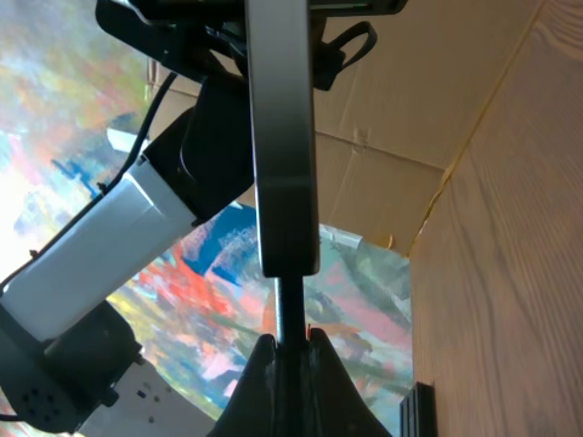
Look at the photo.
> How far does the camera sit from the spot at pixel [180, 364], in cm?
129.1 centimetres
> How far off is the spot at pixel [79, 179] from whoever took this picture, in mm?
952 millimetres
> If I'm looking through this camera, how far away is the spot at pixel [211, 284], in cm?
105.0 centimetres
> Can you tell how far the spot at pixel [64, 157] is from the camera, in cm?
92.5 centimetres
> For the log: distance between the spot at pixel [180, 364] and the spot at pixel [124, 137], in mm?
792 millimetres
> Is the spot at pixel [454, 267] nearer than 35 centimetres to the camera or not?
nope
